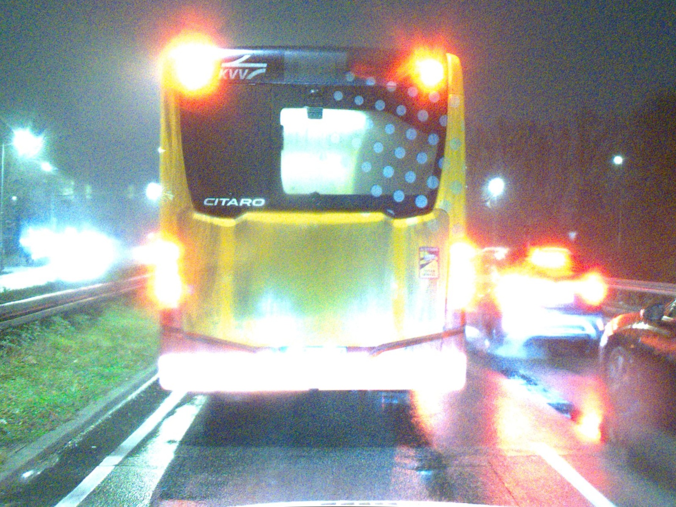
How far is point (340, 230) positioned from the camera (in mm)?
5374

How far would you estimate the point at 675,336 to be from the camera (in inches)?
229

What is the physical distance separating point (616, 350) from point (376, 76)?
145 inches

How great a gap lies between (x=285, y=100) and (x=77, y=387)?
3.53m

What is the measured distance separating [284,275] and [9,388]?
9.93 ft

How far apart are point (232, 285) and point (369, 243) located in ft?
3.70

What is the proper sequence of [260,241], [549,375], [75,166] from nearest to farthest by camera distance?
[260,241] → [549,375] → [75,166]

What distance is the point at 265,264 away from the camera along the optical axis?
5.34 meters

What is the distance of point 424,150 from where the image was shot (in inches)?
214

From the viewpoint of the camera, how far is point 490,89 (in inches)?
213

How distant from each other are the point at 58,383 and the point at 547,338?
670cm

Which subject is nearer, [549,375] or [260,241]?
[260,241]

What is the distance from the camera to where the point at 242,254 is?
534 cm

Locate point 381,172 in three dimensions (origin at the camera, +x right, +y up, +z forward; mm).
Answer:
(340, 606, 5330)

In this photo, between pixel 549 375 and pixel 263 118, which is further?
pixel 549 375

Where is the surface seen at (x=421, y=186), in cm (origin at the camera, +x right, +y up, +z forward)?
(66, 51, 544)

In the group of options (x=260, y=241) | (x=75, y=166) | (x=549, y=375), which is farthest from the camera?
(x=75, y=166)

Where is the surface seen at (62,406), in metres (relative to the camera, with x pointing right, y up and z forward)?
(-2.48, -1.31, 6.15)

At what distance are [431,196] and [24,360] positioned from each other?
5214mm

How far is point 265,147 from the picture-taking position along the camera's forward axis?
5.35 m

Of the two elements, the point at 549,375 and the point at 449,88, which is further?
the point at 549,375

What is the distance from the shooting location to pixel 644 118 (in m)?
36.0

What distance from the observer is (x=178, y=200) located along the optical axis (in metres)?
5.34
